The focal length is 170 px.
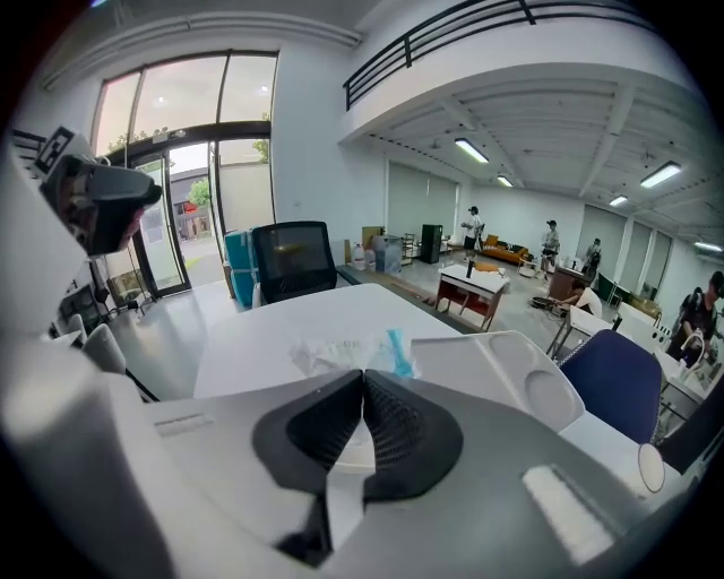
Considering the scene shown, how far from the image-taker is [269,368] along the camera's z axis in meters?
0.304

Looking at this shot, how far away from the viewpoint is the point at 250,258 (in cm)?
173.7

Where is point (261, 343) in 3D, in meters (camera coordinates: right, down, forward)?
(-0.248, 0.137, 0.366)

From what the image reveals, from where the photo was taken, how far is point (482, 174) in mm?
4238

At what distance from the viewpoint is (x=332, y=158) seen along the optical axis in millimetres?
2653

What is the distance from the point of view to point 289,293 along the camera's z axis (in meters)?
1.017

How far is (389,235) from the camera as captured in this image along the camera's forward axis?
3.615 m

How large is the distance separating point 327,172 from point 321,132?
0.750 meters

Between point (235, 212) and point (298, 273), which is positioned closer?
point (298, 273)

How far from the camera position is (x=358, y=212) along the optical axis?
10.881ft

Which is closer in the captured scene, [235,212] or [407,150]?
[235,212]

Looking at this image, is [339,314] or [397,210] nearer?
[339,314]

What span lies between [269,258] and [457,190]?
20.091 ft

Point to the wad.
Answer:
[345, 356]

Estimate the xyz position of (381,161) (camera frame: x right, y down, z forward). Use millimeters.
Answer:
(382, -2723, 3181)

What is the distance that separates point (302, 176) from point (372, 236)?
1.841 m

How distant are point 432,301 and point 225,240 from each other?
2.730 metres

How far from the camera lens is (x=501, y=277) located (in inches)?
109.80
